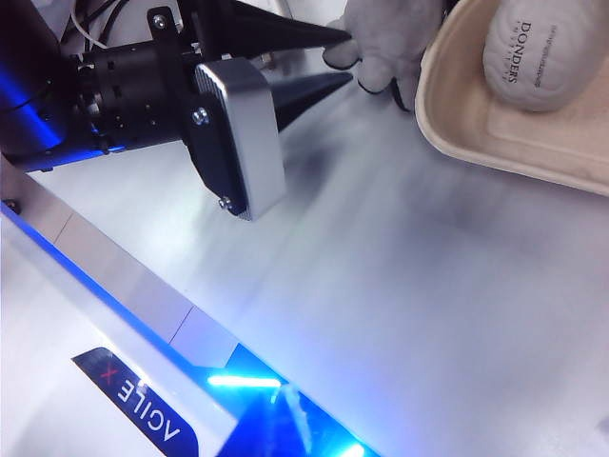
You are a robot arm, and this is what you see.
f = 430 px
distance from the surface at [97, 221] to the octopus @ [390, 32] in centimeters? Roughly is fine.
29 cm
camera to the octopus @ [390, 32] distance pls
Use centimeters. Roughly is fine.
25 cm
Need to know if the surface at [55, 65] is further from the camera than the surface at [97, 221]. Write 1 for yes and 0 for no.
0
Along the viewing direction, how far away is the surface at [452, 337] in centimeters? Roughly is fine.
26 cm
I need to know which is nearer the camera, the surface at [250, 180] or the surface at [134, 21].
the surface at [250, 180]
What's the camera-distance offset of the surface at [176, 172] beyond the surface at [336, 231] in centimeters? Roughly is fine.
6 cm
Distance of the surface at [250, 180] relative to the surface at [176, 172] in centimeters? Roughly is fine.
20 cm
